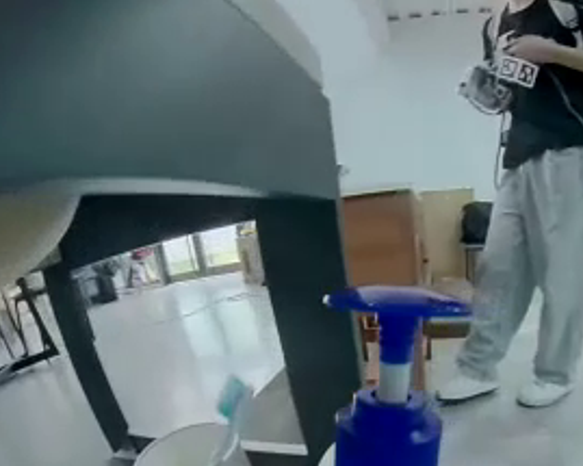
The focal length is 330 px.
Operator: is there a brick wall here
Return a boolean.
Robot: false
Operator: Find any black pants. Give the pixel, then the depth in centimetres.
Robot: no black pants visible
